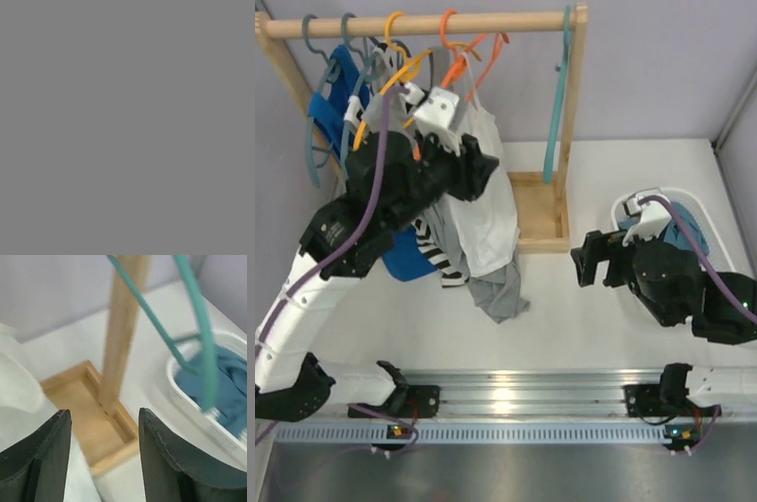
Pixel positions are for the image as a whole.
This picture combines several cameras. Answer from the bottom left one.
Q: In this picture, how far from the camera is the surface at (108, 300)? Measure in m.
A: 0.866m
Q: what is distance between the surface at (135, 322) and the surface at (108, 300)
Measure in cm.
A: 47.9cm
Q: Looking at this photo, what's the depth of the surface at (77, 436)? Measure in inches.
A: 25.2in
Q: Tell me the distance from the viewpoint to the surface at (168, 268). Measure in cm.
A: 92.7cm
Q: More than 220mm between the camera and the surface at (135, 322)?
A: Yes
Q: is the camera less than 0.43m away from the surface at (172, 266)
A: No
